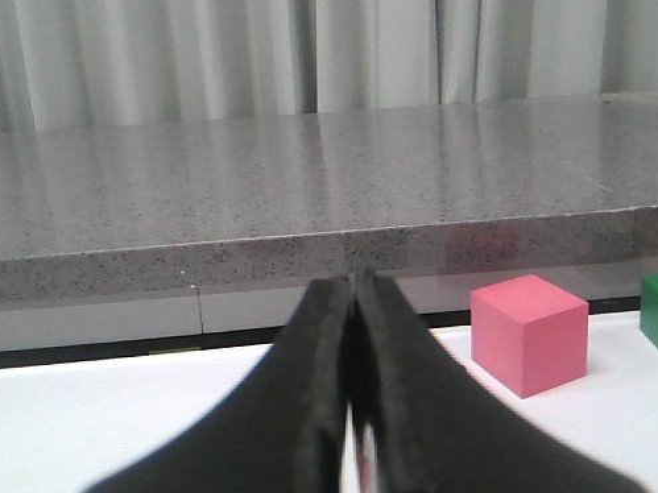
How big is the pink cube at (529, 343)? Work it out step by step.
Actual size ≈ 8.9 cm
Endpoints: (529, 276), (529, 394)
Apparent size = 394 - 276 = 118 px
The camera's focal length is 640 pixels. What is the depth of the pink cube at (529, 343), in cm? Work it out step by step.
Distance from the camera = focal length * actual size / apparent size = 640 * 8.9 / 118 = 48.3 cm
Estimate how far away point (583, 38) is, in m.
1.160
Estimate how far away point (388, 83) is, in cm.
115.1
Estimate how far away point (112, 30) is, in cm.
109.8
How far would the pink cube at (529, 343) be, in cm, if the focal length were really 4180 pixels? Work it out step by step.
Distance from the camera = focal length * actual size / apparent size = 4180 * 8.9 / 118 = 315.3 cm
